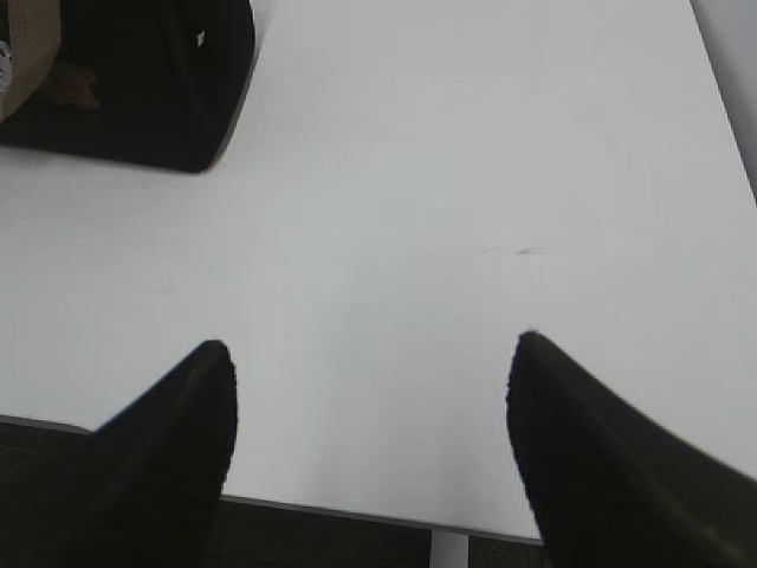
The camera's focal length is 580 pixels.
Could you tell me how far to the left or right the bag at x=142, y=84 is from the fingers? Measure in millimetres. 141 mm to the left.
Which way in the onboard image, up or down, gets the tool pointing at the bag at x=142, y=84? Up.
